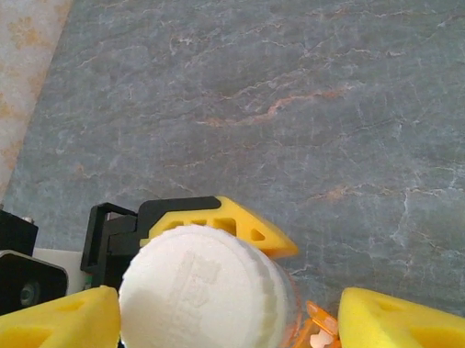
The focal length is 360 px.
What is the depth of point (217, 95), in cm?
42.7
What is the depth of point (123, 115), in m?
0.505
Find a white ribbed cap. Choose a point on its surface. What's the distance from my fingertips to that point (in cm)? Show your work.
Where the fingertips would meet: at (229, 304), depth ≈ 9.3 cm
White ribbed cap: at (204, 297), depth ≈ 8.9 cm
Ahead = object depth − fingertip depth = 8.9 − 9.3 = -0.4 cm
Right of the fingertips ≈ -0.6 cm
Down from the fingertips ≈ -0.4 cm
Distance = √(ahead² + right² + down²) = √((-0.4)² + (-0.6)² + (-0.4)²) = 0.8 cm
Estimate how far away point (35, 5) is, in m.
0.630
